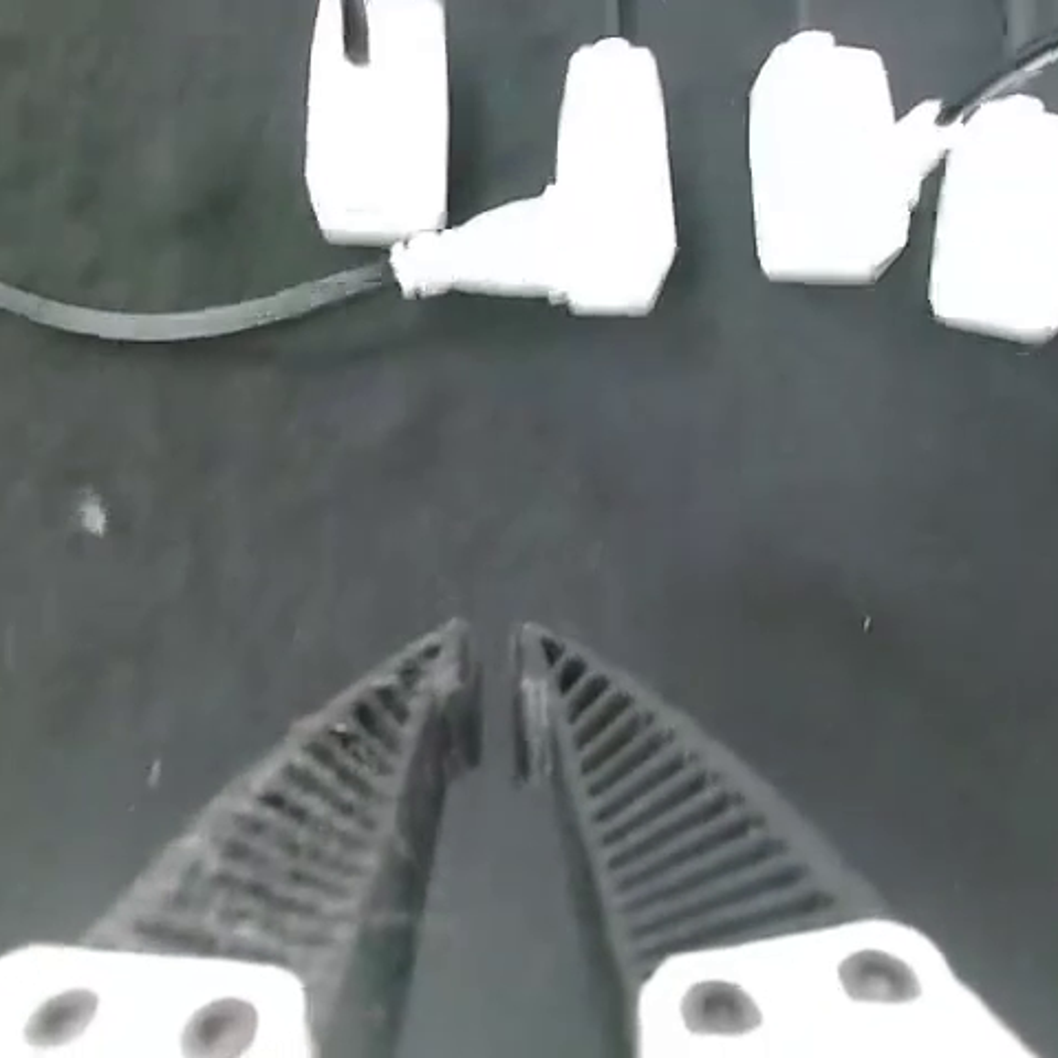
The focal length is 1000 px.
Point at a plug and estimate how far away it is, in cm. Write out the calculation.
Location: (378, 89)
Edge pixels: (307, 122), (446, 122)
Span in the image = 446 - 307 = 139 px
Real span ≈ 2.8 cm
Distance from the camera = focal length · real span / span in the image = 1000 · 2.8 / 139 = 20.1 cm
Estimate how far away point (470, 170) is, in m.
0.235
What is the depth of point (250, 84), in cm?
23.3
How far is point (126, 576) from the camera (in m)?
0.204
